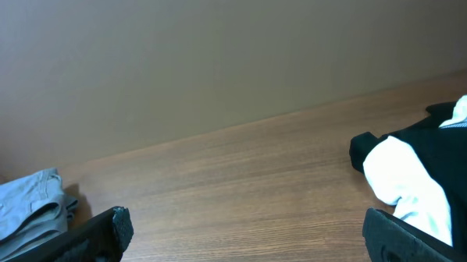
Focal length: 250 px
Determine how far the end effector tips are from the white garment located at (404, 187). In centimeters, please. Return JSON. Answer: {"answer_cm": 26.1}
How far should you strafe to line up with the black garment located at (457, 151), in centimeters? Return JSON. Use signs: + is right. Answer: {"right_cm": 26.6}
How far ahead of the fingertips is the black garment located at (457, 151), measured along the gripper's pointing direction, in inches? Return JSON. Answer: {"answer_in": 8.2}
